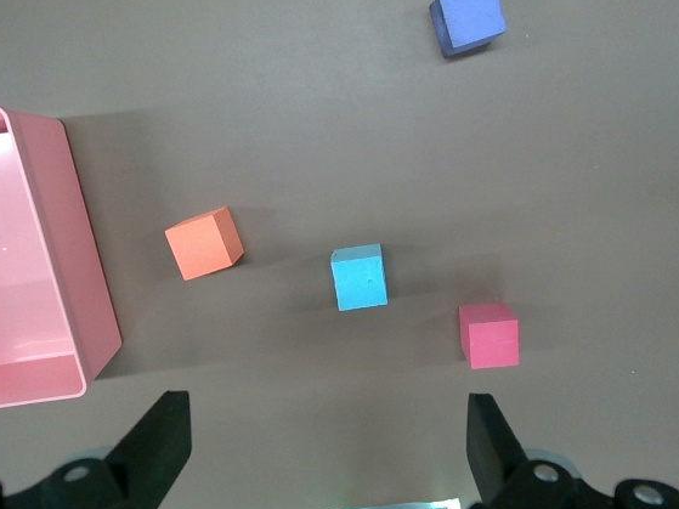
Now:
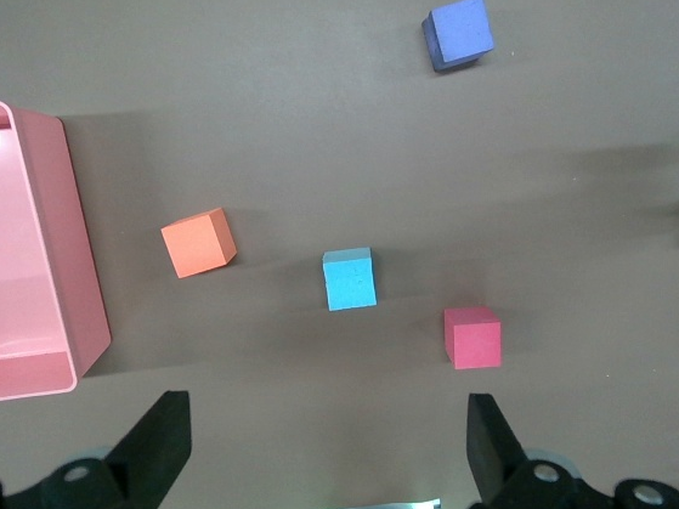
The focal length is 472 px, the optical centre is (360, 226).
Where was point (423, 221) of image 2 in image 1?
[435, 216]
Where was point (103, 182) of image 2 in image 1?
[107, 184]
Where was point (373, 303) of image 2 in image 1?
[384, 302]
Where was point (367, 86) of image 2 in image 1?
[373, 76]
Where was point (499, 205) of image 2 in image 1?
[515, 197]
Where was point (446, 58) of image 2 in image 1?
[455, 44]
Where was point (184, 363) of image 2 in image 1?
[194, 365]
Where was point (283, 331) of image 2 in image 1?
[294, 331]
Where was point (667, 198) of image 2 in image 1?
out of view
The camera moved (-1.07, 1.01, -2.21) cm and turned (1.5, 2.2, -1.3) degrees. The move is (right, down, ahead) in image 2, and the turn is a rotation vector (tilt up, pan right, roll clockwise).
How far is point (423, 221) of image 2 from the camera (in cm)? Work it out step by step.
Same point in image 1: (435, 216)
Lens distortion: small
With the camera's turn undone = (435, 216) rotated by (-1.5, -2.2, 1.3) degrees = (417, 230)
Parallax in y = 230 - 221 = 9 px, too small to triangulate
Depth by eye ~ 61.3 cm
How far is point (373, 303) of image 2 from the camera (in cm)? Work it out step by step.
Same point in image 1: (384, 302)
Lens distortion: small
With the camera's turn undone = (384, 302) rotated by (-1.5, -2.2, 1.3) degrees = (364, 315)
Parallax in y = 315 - 303 = 12 px
Pixels from centre = 315 - 226 = 89 px
Depth = (focal length * move down - pixels from centre * move ahead) / parallax = (472 * 1.01 - 89 * (-2.21)) / 12 = (476.72 - (-196.69)) / 12 = 673.41 / 12 = 56.1 cm
